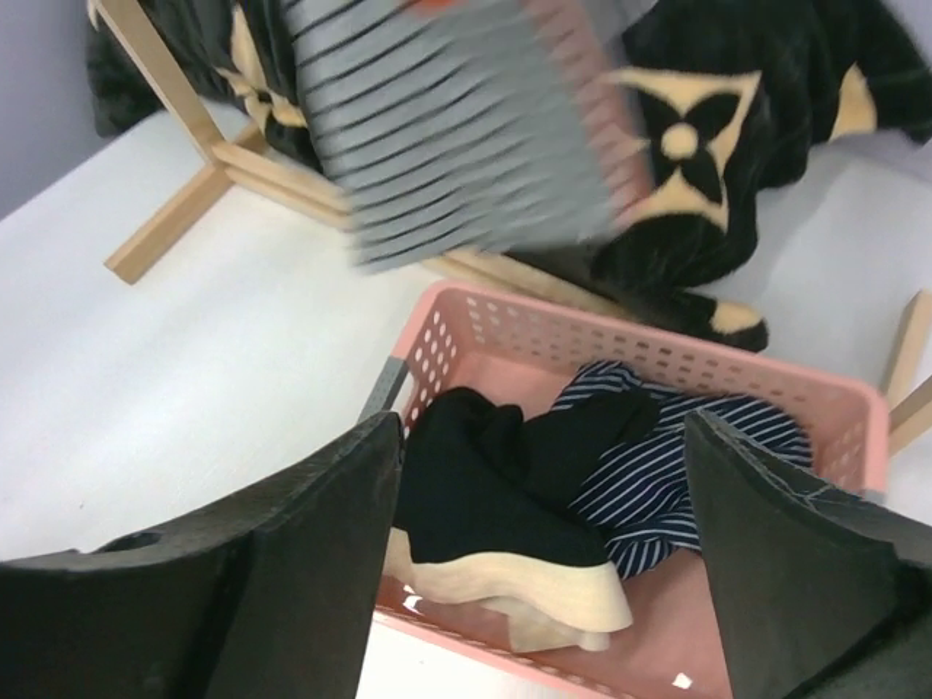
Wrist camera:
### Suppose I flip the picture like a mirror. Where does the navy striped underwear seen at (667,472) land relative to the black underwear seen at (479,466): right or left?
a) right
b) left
b

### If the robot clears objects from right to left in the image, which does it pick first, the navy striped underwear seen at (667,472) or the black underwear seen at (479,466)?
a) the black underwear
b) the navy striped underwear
b

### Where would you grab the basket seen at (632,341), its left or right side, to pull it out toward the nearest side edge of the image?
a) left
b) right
b

